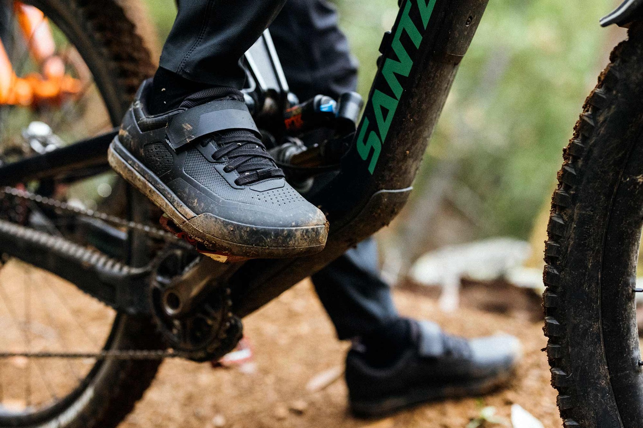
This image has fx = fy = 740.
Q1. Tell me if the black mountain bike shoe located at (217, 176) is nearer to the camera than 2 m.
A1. Yes

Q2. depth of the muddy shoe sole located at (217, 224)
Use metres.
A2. Depth: 0.836 m.

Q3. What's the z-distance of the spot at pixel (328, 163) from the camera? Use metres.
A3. Its depth is about 0.948 m.

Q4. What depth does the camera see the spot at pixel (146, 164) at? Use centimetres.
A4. Close to 89.5 cm.

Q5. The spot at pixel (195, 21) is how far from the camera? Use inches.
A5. Estimated at 34.0 in.

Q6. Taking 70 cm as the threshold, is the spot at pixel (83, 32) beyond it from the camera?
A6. Yes

